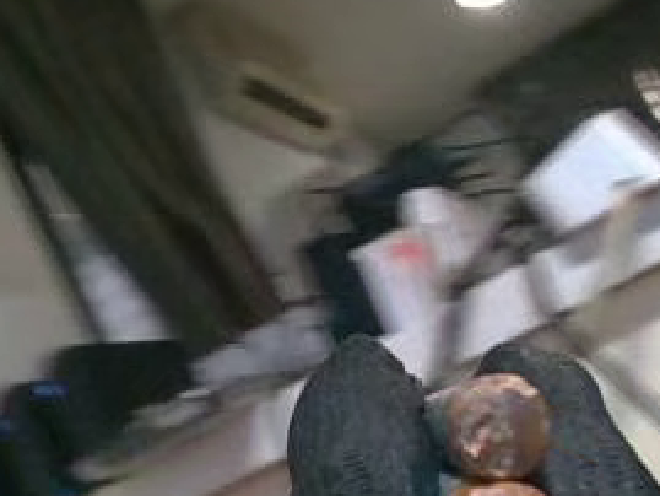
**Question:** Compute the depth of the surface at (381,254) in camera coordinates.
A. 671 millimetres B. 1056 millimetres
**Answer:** A. 671 millimetres

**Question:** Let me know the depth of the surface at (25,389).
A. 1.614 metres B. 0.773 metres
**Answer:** B. 0.773 metres

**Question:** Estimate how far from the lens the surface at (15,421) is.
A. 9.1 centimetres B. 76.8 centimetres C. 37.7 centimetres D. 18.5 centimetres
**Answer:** B. 76.8 centimetres

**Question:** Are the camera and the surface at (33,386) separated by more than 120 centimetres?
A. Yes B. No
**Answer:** B. No

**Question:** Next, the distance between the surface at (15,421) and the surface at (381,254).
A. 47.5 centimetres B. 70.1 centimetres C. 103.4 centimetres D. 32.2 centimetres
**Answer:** D. 32.2 centimetres

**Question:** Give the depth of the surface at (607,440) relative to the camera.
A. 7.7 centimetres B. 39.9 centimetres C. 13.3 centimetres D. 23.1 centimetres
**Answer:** A. 7.7 centimetres

